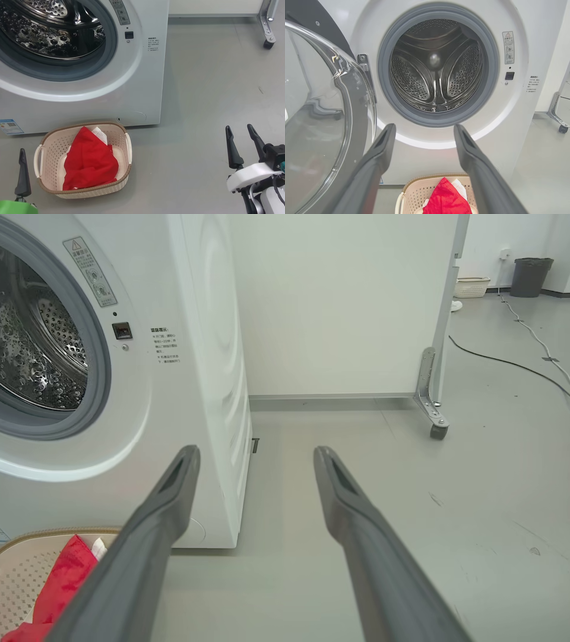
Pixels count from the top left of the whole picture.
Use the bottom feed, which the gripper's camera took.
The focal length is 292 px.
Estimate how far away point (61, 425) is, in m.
0.45
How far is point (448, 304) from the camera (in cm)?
77.4
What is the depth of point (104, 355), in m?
0.38
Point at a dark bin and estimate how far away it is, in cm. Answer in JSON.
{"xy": [530, 276], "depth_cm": 210.0}
